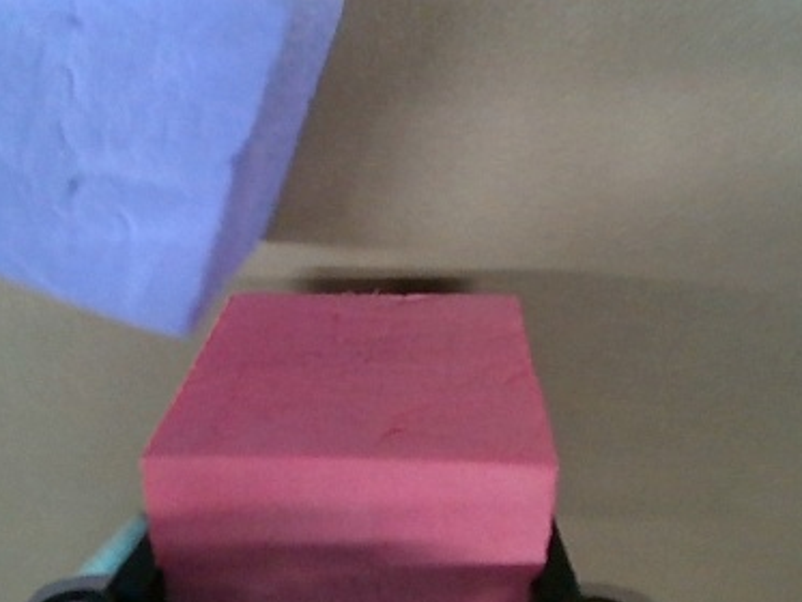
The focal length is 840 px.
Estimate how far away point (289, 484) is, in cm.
11.7
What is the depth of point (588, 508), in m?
0.206
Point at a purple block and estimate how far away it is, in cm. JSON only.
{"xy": [91, 78], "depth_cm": 12.4}
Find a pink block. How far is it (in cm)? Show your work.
Pixel: (349, 465)
Opposite edges: (151, 524), (549, 524)
Size in pixels = 549 - 151 = 398 px
Physical size: about 5.7 cm
Depth = focal length * physical size / size in pixels = 840 * 5.7 / 398 = 12.0 cm
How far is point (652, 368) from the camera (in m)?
0.193
